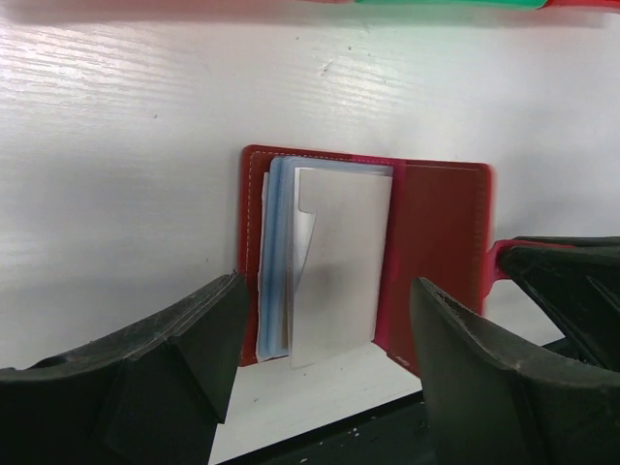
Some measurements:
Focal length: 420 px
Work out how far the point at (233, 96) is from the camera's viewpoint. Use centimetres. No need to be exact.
Roughly 18 cm.

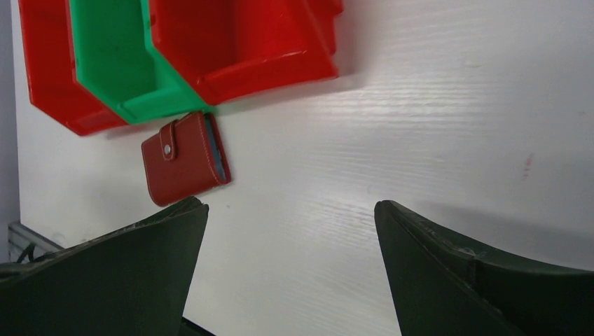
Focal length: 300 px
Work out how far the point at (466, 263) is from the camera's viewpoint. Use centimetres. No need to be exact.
Roughly 7 cm.

